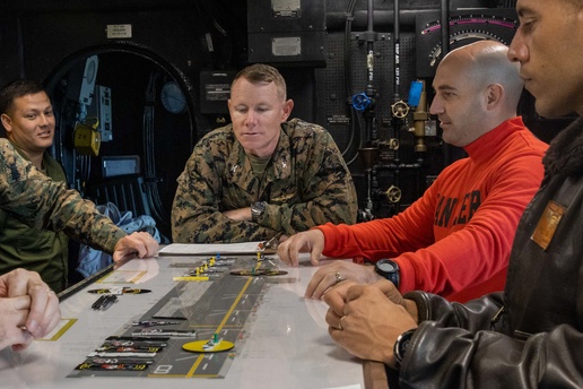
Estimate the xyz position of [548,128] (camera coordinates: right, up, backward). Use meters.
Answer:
(1.74, 0.45, -6.11)

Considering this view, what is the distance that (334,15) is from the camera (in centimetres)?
639

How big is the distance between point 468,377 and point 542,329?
17cm

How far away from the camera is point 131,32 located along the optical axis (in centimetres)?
662

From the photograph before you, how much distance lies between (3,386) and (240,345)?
0.55 metres

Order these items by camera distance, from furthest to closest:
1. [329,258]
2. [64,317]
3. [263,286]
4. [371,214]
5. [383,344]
[371,214] > [329,258] > [263,286] > [64,317] > [383,344]

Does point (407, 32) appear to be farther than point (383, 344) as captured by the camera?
Yes

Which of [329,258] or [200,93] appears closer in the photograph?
[329,258]

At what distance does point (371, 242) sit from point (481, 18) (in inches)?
133

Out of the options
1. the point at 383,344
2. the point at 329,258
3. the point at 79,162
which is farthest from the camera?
the point at 79,162

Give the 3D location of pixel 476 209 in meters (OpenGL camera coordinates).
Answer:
(0.60, -0.05, -2.89)

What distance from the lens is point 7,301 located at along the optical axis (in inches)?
67.0

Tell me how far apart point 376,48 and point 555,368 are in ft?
17.6

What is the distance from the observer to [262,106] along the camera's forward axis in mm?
4021

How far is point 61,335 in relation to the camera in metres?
1.98

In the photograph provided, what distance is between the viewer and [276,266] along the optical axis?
306 centimetres

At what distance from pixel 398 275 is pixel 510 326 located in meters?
0.92

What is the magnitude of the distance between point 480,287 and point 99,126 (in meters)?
5.78

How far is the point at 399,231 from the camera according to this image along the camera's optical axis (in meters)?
3.34

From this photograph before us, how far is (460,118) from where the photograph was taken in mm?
2914

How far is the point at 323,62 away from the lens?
614 cm

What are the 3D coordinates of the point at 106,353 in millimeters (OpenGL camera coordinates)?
(-398, -343, -1801)

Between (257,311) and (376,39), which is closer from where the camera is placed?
(257,311)
